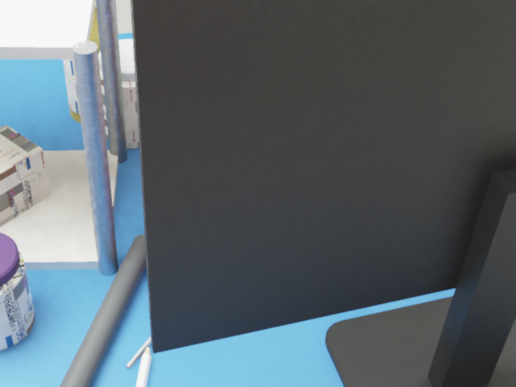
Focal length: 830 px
Input: closest to cam between the spot at (52, 176) and the spot at (239, 292)?
Output: The spot at (239, 292)
Input: Is it more than 1800 millimeters from the camera to the spot at (73, 5)?
Output: No
Input: Is the spot at (49, 62) more distant from the camera than 2900 millimeters?
Output: No
Input: The spot at (280, 0) and the spot at (505, 194): which is further from the camera?
Output: The spot at (505, 194)
Input: Depth reading at the spot at (353, 370)? A rough figure will do.
Output: 827 millimeters
